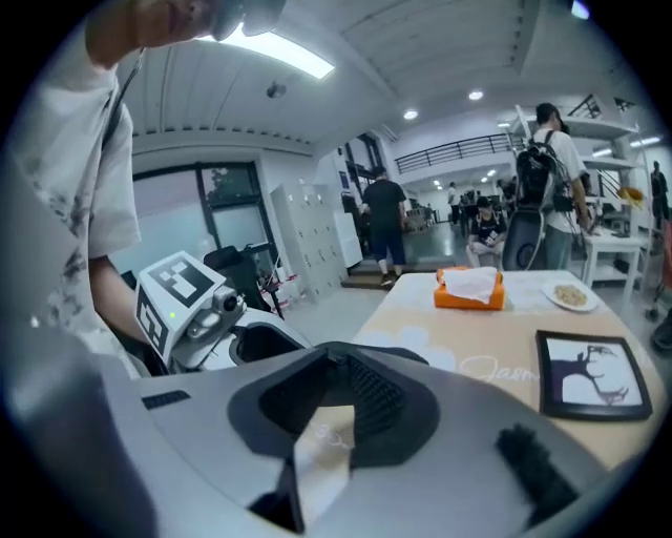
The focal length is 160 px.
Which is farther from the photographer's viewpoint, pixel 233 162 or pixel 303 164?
pixel 303 164

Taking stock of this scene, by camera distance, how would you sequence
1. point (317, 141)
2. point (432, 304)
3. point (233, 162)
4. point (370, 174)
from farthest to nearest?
point (370, 174) > point (317, 141) > point (233, 162) > point (432, 304)

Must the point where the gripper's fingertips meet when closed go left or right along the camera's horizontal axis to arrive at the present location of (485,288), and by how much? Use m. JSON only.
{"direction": "right", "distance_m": 0.308}

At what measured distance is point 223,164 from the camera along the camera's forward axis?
1.927 metres

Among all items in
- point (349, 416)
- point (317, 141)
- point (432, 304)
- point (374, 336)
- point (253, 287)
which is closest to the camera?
point (349, 416)

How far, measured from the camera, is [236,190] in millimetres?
2141

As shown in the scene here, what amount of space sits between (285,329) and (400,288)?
1.315 ft

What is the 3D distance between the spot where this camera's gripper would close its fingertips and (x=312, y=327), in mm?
1799

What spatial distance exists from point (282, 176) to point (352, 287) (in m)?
2.260

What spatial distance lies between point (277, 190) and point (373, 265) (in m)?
2.031

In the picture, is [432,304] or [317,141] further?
[317,141]

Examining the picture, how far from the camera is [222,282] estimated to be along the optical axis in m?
0.153

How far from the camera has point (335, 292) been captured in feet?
8.515

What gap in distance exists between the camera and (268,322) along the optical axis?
0.586 ft

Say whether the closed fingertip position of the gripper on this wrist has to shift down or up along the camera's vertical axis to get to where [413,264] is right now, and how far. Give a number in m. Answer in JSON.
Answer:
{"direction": "up", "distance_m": 0.159}

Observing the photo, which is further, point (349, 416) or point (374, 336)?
point (374, 336)

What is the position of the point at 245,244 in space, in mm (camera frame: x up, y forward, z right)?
(427, 2303, -1515)

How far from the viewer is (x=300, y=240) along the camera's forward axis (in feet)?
7.249

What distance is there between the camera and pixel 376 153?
157.03 inches

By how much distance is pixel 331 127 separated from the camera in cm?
226.0

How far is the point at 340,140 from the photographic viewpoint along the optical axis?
2.456m

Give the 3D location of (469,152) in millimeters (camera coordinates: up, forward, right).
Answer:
(2884, 2664, 3174)

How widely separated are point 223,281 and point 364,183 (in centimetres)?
485.9

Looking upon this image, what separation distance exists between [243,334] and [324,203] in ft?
8.866

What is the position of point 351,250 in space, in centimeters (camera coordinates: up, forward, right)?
(39.1, 301.5, 22.1)

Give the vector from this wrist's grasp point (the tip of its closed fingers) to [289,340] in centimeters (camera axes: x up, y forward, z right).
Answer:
(-2.9, 6.6, -5.2)

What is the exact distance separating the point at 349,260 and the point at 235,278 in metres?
2.030
